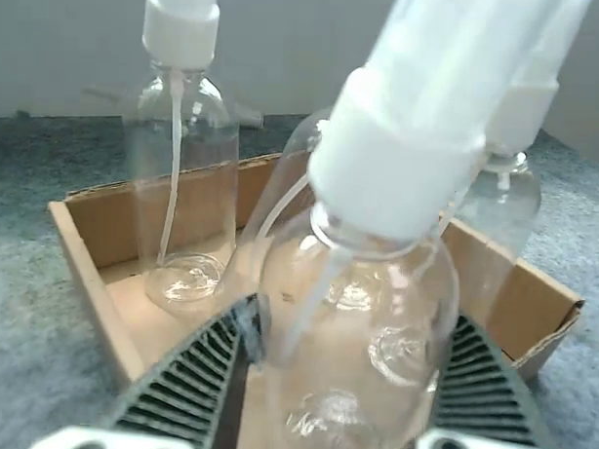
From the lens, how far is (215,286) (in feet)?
0.65

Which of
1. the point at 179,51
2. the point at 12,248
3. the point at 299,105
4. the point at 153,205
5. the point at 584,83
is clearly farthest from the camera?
the point at 584,83

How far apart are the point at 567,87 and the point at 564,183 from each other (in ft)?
0.71

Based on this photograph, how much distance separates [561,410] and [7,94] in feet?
1.33

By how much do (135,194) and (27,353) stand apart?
71 millimetres

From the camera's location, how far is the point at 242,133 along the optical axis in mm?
370

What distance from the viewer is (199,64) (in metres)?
0.15

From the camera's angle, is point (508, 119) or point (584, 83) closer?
point (508, 119)

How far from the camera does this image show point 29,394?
0.15 meters

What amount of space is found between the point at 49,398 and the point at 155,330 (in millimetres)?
43

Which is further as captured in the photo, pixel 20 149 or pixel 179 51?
pixel 20 149

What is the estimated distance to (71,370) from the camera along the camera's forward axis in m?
0.16

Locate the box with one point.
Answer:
(94,271)

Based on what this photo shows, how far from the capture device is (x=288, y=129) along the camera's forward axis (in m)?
0.39

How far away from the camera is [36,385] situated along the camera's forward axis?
15.6cm

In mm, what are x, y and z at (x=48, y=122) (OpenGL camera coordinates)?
(-191, 78, -340)

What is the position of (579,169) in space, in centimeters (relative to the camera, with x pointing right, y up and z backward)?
(25.0, 4.9, -38.8)

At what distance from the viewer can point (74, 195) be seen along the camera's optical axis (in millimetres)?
189
